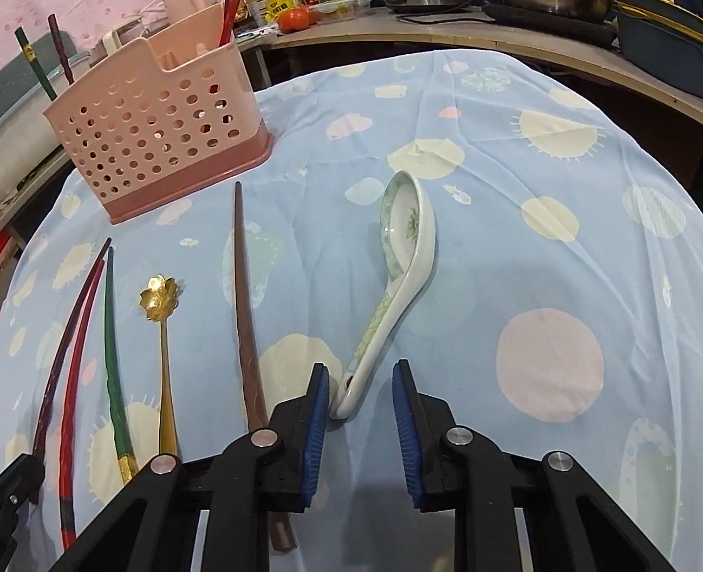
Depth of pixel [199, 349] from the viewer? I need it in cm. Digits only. 15.5
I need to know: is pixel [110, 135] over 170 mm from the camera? Yes
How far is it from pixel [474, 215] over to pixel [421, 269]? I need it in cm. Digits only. 5.0
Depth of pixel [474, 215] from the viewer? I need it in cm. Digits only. 16.6
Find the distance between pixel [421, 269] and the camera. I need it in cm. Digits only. 14.5
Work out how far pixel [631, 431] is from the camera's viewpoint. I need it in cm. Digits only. 8.3
